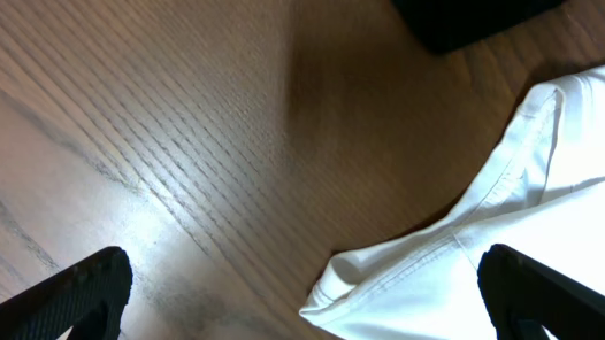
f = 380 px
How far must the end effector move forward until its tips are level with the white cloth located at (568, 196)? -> 0.110 m
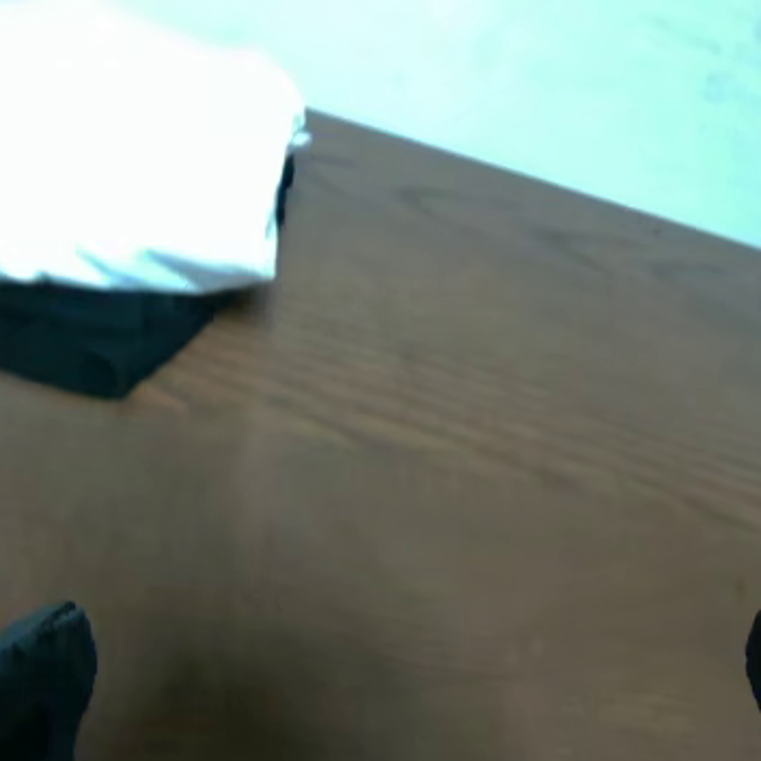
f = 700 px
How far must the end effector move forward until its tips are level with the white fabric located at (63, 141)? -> 0.224 m
